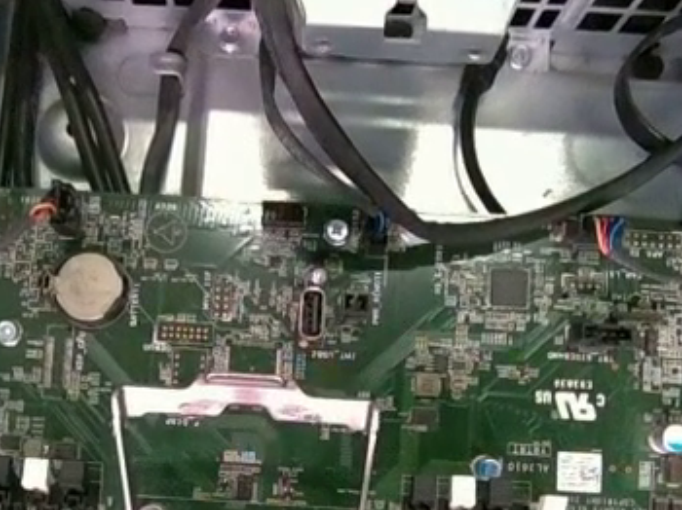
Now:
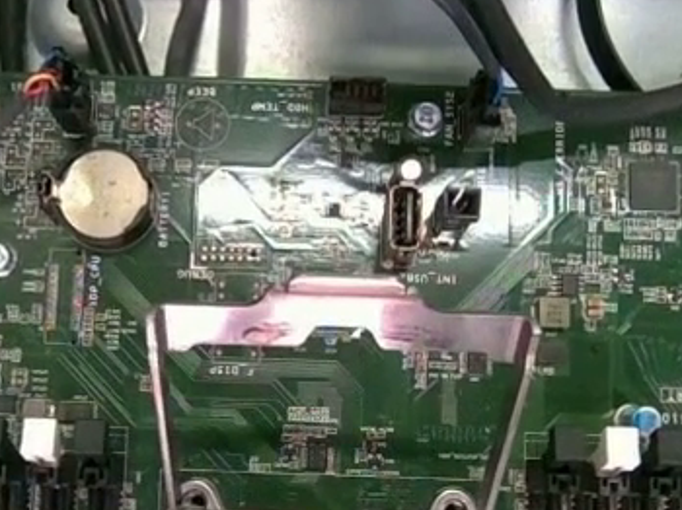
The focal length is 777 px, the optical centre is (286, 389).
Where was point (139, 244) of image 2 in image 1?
[115, 323]
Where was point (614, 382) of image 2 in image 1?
[472, 438]
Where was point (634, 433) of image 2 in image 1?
[472, 480]
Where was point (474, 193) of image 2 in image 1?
[365, 296]
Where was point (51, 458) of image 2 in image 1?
[44, 487]
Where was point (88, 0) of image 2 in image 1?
[82, 127]
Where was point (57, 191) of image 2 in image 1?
[54, 284]
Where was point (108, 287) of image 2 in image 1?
[91, 355]
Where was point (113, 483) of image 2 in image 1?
[90, 506]
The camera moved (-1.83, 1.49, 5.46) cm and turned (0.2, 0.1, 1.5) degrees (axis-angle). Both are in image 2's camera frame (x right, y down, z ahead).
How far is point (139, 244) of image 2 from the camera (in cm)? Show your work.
Match in image 1: (115, 323)
Lens distortion: small
With the camera's turn undone = (115, 323) rotated by (-0.2, -0.1, -1.5) degrees = (112, 330)
Parallax in y = 330 - 244 = 86 px
Pixels from centre = 330 - 389 = -59 px
Depth = (focal length · move down - pixels from centre · move ahead) / parallax = (777 · 1.49 - (-59) · 5.46) / 86 = (1157.73 - (-322.14)) / 86 = 1479.87 / 86 = 17.2 cm
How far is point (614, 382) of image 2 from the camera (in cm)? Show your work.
Match in image 1: (472, 438)
Lens distortion: small
With the camera's turn undone = (472, 438) rotated by (-0.2, -0.1, -1.5) degrees = (472, 436)
Parallax in x = 472 - 614 = -142 px
Pixels from centre = 472 - 286 = 186 px
Depth = (focal length · move right - pixels from centre · move ahead) / parallax = (777 · (-1.83) - 186 · 5.46) / (-142) = (-1421.91 - 1015.56) / (-142) = -2437.47 / (-142) = 17.2 cm
